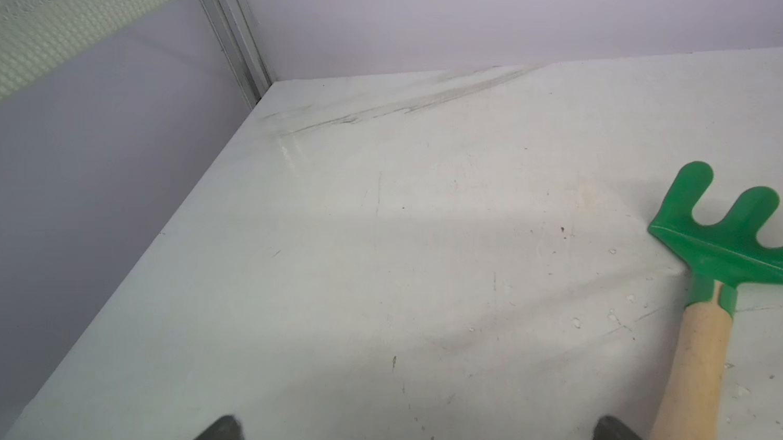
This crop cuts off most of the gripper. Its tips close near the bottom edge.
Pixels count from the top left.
**Question:** How deep is the green-headed rake at (x=697, y=351) relative to the fingertips, in the gripper's pointing direction, in m? Reply in plain English.
**Answer:** Roughly 0.048 m.

**Question:** lateral delta fingertips to the green-headed rake at (x=697, y=351)
(Unit: m) Reply in plain English.
**Answer:** Roughly 0.116 m right.

